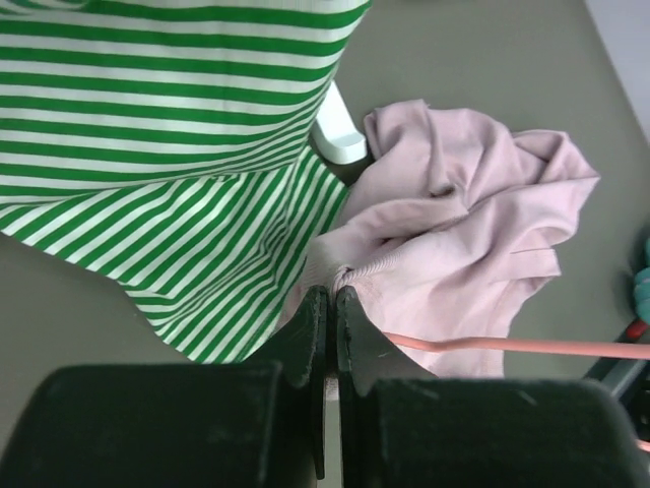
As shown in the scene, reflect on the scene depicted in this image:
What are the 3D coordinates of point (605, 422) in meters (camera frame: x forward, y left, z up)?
(0.031, -0.022, -0.014)

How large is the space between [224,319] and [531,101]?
0.415 metres

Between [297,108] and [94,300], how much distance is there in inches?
6.94

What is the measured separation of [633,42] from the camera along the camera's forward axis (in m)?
0.555

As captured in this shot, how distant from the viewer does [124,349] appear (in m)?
0.244

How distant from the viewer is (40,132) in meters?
0.171

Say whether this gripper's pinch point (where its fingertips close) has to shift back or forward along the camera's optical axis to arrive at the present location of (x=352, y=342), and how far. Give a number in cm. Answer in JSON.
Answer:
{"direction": "back", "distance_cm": 5.8}

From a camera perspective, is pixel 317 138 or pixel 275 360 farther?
pixel 317 138

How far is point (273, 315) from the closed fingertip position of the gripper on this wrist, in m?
0.143

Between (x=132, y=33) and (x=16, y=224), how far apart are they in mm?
113

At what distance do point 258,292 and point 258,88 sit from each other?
156 millimetres

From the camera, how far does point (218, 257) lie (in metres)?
0.241

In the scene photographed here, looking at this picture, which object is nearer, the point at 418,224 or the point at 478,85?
the point at 418,224

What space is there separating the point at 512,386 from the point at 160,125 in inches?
6.76

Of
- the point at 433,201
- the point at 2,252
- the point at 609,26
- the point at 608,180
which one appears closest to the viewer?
the point at 2,252

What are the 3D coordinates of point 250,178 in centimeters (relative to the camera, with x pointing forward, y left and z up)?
(26.4, 5.3, 4.4)

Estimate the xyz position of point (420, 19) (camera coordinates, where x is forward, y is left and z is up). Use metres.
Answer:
(0.397, -0.092, 0.227)

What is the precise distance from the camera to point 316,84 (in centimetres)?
15.6

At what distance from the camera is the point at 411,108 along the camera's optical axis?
342 mm

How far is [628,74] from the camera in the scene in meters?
0.575

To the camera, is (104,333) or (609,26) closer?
(104,333)

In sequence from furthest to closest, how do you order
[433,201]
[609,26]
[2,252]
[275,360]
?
[609,26], [433,201], [2,252], [275,360]

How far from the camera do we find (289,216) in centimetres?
29.3

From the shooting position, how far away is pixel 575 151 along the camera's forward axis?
1.288 feet

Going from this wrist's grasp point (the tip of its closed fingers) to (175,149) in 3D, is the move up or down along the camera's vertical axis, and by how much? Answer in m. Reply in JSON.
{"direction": "up", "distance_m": 0.060}

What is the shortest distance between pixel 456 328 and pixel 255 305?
16.8cm

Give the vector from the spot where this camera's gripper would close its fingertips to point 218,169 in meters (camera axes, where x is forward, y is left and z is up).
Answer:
(0.042, 0.055, 0.055)
